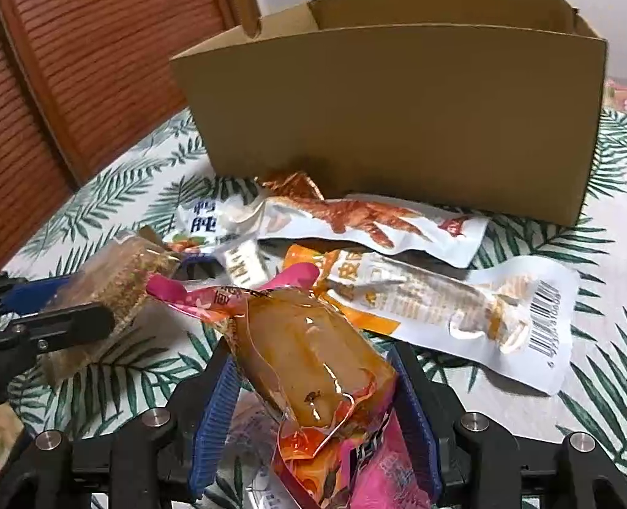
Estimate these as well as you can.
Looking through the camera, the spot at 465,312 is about 16.3 cm away.
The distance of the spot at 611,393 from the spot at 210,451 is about 17.0 cm.
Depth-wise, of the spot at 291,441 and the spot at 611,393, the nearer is the spot at 291,441.
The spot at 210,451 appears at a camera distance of 7.6 cm.
